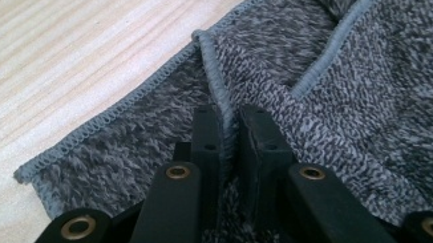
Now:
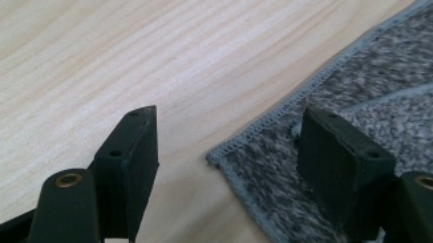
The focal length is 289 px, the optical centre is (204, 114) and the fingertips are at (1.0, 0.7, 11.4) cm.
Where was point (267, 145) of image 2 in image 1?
[92, 157]
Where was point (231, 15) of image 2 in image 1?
[79, 18]
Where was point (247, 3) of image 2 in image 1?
[100, 2]
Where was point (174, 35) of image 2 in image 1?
[9, 51]
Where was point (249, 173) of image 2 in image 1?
[66, 192]
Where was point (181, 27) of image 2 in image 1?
[19, 39]
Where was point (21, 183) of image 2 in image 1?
out of view
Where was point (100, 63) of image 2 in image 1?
out of view
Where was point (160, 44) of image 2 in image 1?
out of view
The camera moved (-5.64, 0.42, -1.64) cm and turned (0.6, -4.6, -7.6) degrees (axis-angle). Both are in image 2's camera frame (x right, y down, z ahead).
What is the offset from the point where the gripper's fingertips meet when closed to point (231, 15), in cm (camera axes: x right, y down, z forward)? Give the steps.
In image 1: (79, 18)
Lens distortion: small
With the camera's turn undone = (79, 18) rotated by (-0.6, 4.6, 7.6) degrees = (119, 10)
Parallax in x = 119 - 231 = -112 px
Pixels from centre = 119 - 204 = -85 px
Depth = (focal length × move right - pixels from centre × move ahead) / parallax = (289 × (-5.64) - (-85) × (-1.64)) / (-112) = (-1629.96 - 139.4) / (-112) = -1769.36 / (-112) = 15.8 cm
Right of the camera = (x - centre x) × depth / focal length = (231 - 204) × 15.8 / 289 = 1.5 cm
Down from the camera = (y - centre y) × depth / focal length = (15 - 114) × 15.8 / 289 = -5.4 cm
Offset = (right, down, depth) - fingertips = (1.5, -5.4, 15.8) - (1.0, 0.7, 11.4) = (0.5, -6.1, 4.4) cm
If I closed now, would that point be between the fingertips? no
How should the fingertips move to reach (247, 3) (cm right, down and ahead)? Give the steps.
In image 1: (100, 2)
Lens distortion: small
With the camera's turn undone = (100, 2) rotated by (-0.6, 4.6, 7.6) degrees = (141, -3)
Parallax in x = 141 - 247 = -106 px
Pixels from centre = 141 - 204 = -63 px
Depth = (focal length × move right - pixels from centre × move ahead) / parallax = (289 × (-5.64) - (-63) × (-1.64)) / (-106) = (-1629.96 - 103.32) / (-106) = -1733.28 / (-106) = 16.4 cm
Right of the camera = (x - centre x) × depth / focal length = (247 - 204) × 16.4 / 289 = 2.4 cm
Down from the camera = (y - centre y) × depth / focal length = (3 - 114) × 16.4 / 289 = -6.3 cm
Offset = (right, down, depth) - fingertips = (2.4, -6.3, 16.4) - (1.0, 0.7, 11.4) = (1.4, -7.0, 5.0) cm
If I closed now, would that point be between the fingertips? no
